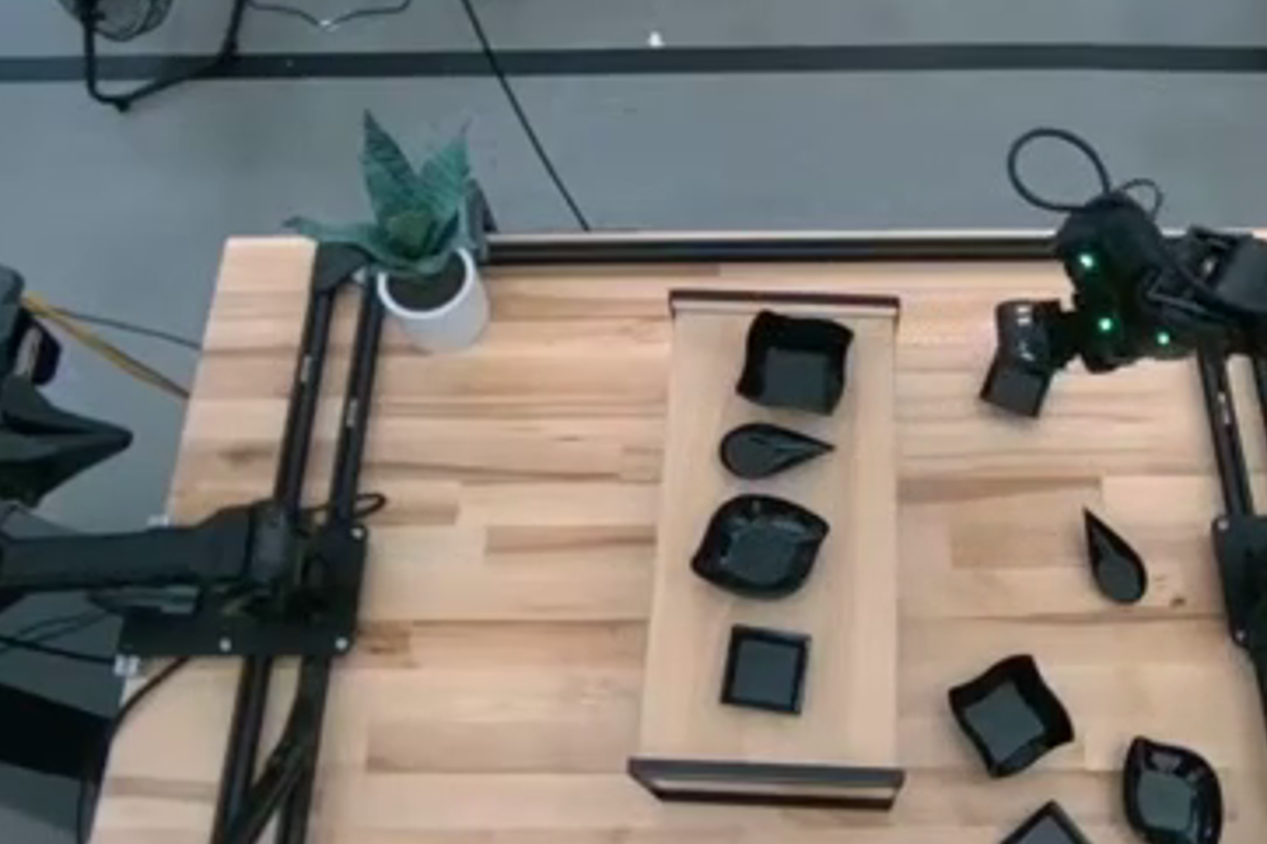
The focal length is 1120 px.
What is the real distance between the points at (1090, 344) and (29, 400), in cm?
75.7
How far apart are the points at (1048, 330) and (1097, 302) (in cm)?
4.5
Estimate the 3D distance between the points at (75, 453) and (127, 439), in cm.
3.0
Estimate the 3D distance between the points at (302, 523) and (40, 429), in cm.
25.6
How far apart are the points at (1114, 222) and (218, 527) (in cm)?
74.4
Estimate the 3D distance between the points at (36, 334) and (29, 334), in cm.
0.8
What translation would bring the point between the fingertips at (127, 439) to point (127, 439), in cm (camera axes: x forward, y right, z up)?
0.1, 0.0, 0.0
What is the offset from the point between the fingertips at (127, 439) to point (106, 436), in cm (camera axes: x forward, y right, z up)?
-0.5, -1.0, 0.2
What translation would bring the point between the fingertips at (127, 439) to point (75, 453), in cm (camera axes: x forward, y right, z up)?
-1.6, -2.4, -0.8
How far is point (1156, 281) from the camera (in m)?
0.795
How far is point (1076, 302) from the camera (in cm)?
91.4
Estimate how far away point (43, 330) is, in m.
0.747
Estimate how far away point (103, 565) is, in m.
0.913
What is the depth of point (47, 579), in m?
0.907
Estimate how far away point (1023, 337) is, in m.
0.898
